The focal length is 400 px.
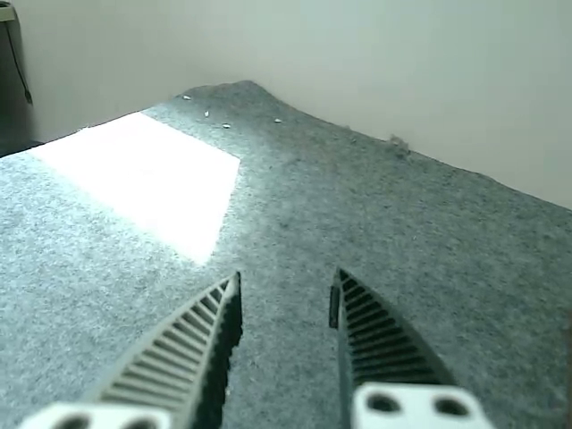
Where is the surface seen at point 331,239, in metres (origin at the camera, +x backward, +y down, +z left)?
(-0.337, 0.019, -0.039)

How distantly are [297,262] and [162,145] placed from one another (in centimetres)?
22.1

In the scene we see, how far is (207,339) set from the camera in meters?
0.10

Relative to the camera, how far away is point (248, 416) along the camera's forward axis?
215mm

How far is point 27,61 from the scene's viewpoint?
3.102 ft

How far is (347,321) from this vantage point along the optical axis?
103mm

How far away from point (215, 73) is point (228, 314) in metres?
0.56

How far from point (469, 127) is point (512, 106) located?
44 millimetres

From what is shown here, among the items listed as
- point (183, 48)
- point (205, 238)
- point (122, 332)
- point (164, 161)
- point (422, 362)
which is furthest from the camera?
point (183, 48)

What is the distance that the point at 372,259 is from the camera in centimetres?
32.2

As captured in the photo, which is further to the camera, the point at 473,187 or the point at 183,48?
the point at 183,48

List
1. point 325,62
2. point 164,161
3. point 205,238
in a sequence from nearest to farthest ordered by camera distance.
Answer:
point 205,238
point 164,161
point 325,62

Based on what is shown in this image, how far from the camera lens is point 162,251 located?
0.31m

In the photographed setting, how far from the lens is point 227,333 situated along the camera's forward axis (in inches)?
4.39

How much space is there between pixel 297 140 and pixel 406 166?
128mm

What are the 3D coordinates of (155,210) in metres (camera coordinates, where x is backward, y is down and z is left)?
(-0.346, -0.006, 0.111)

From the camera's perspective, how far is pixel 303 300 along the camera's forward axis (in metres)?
0.28

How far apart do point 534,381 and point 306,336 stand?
0.468 feet

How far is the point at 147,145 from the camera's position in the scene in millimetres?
434

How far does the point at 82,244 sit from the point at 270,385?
0.592ft

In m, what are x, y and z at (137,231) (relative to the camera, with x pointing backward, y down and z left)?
(-0.323, 0.012, 0.118)

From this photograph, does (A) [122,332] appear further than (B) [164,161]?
No

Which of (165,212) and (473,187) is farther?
(473,187)
